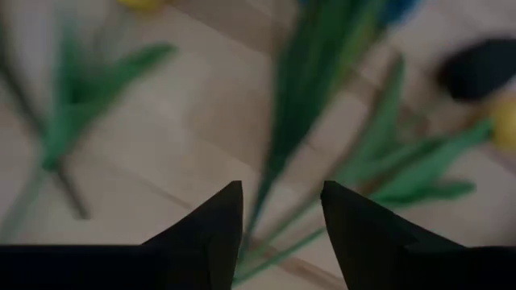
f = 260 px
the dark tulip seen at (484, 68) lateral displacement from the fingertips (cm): right by 13
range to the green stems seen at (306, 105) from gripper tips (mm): 85
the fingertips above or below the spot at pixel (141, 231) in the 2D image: above
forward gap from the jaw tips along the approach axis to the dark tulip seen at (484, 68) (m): 0.08
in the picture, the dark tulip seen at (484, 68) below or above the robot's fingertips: above
